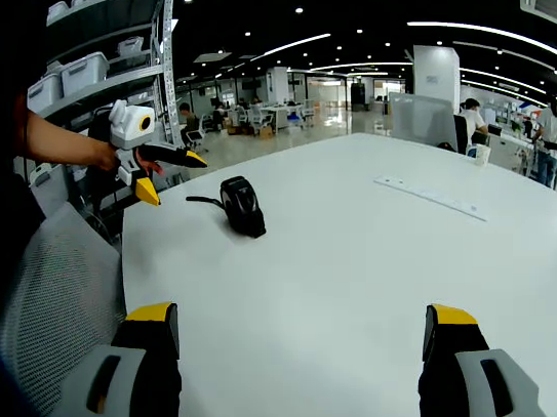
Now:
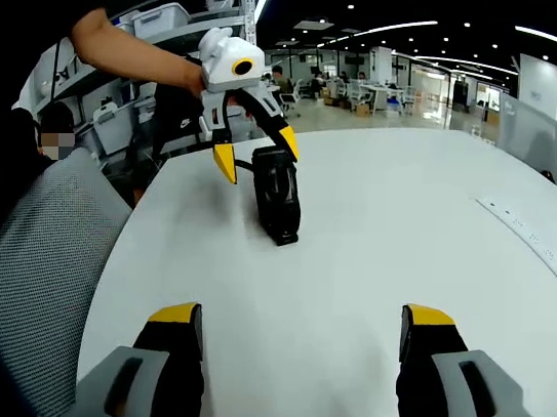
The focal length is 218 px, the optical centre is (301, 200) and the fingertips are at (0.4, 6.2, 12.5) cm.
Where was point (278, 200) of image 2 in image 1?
[249, 210]
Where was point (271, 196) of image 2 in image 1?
[245, 208]
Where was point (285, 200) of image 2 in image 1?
[252, 208]
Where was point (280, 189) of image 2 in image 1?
[250, 201]
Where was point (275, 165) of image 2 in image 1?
[244, 187]
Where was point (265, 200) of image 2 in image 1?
[240, 212]
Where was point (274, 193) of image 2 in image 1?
[247, 205]
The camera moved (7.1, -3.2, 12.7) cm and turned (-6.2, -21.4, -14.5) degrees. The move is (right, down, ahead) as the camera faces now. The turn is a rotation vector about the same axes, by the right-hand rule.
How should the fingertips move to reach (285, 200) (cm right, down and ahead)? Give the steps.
Same point in image 1: (252, 208)
Lens distortion: small
With the camera's turn undone = (252, 208) rotated by (6.2, 21.4, 14.5) degrees = (336, 182)
Shift in x = 336 - 285 = 51 px
Pixels from centre = 336 - 301 = 35 px
Depth = (focal length × move right - pixels from centre × move ahead) / shift = (218 × 7.1 - 35 × 12.7) / 51 = (1547.8 - 444.5) / 51 = 1103.3 / 51 = 21.6 cm
Right of the camera = (x - centre x) × depth / focal length = (285 - 301) × 21.6 / 218 = -1.6 cm
Down from the camera = (y - centre y) × depth / focal length = (200 - 200) × 21.6 / 218 = 0.0 cm
From the fingertips = (right, down, depth) - fingertips = (-1.6, 0.0, 21.6) - (0.4, 6.2, 12.5) = (-2.0, -6.2, 9.1) cm
Between the fingers? no
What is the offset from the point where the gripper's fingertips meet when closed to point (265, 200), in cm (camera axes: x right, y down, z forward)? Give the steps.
Same point in image 1: (240, 212)
Lens distortion: small
With the camera's turn undone = (240, 212) rotated by (6.2, 21.4, 14.5) degrees = (324, 183)
Shift in x = 324 - 265 = 59 px
Pixels from centre = 324 - 301 = 23 px
Depth = (focal length × move right - pixels from centre × move ahead) / shift = (218 × 7.1 - 23 × 12.7) / 59 = (1547.8 - 292.1) / 59 = 1255.7 / 59 = 21.3 cm
Right of the camera = (x - centre x) × depth / focal length = (265 - 301) × 21.3 / 218 = -3.5 cm
Down from the camera = (y - centre y) × depth / focal length = (200 - 200) × 21.3 / 218 = 0.0 cm
From the fingertips = (right, down, depth) - fingertips = (-3.5, 0.0, 21.3) - (0.4, 6.2, 12.5) = (-3.9, -6.2, 8.8) cm
Between the fingers? no
